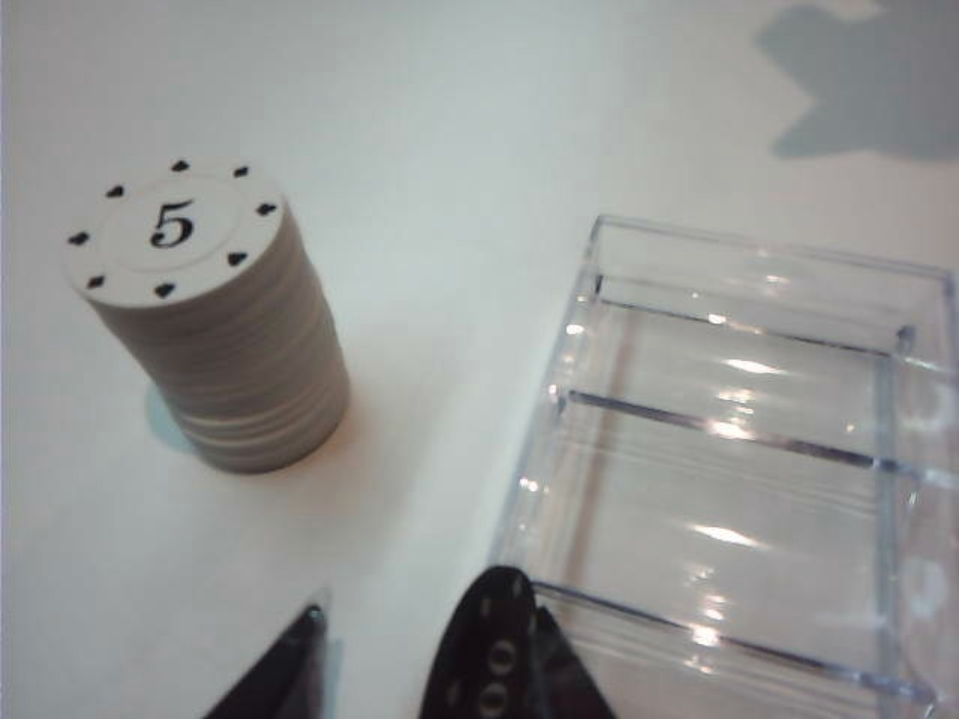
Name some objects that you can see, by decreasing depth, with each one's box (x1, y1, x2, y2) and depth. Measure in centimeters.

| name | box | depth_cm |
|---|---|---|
| clear plastic tray | [493, 217, 959, 718] | 14.3 |
| white poker chip stack | [66, 160, 349, 472] | 11.2 |

